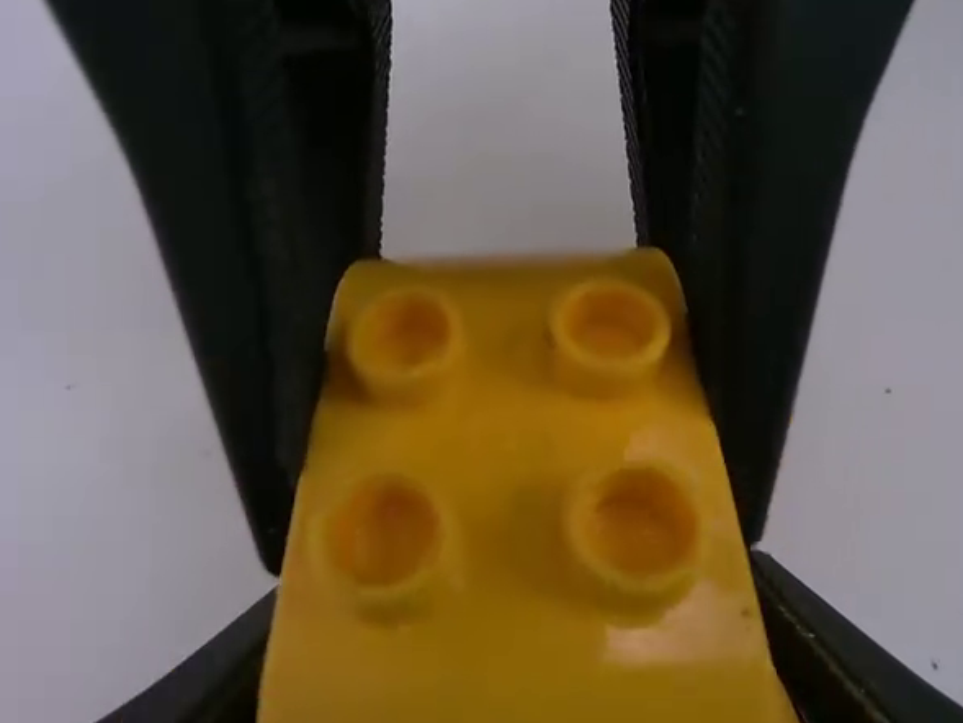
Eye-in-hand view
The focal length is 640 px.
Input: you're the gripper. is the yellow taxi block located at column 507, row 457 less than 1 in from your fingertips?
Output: no
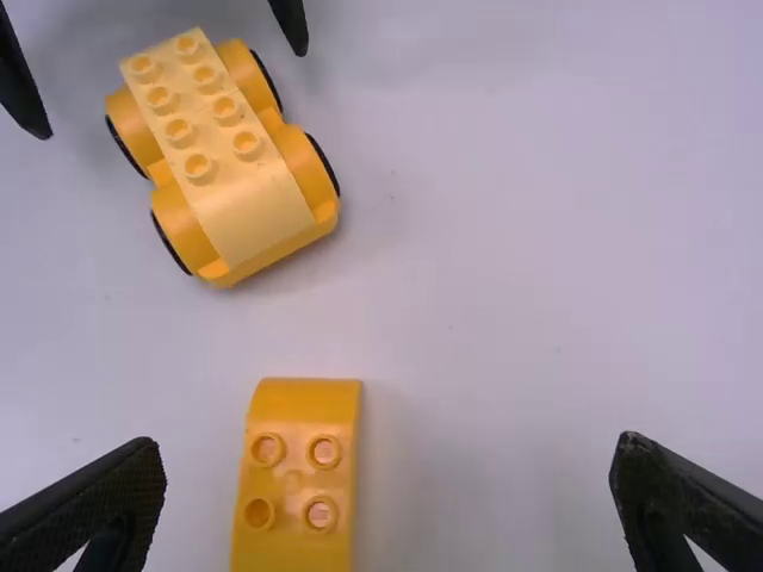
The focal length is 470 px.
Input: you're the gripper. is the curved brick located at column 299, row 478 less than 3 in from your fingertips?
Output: yes
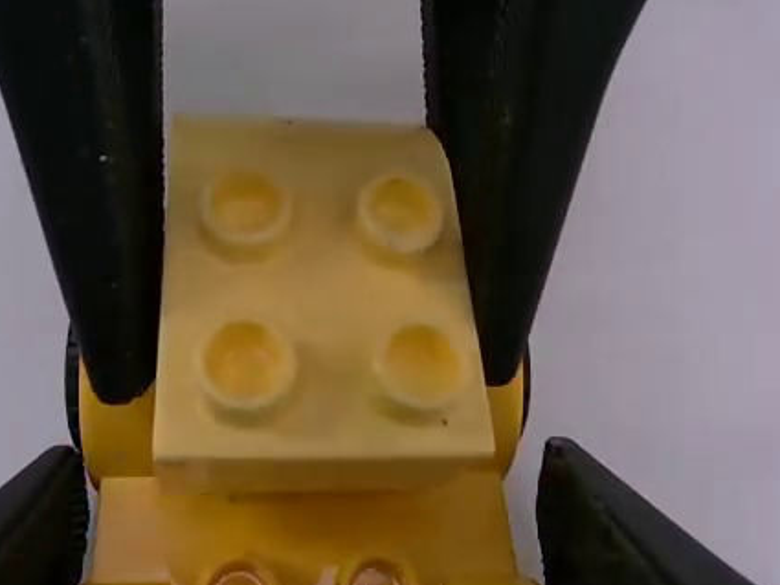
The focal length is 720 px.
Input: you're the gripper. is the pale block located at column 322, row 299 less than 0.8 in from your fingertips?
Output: no
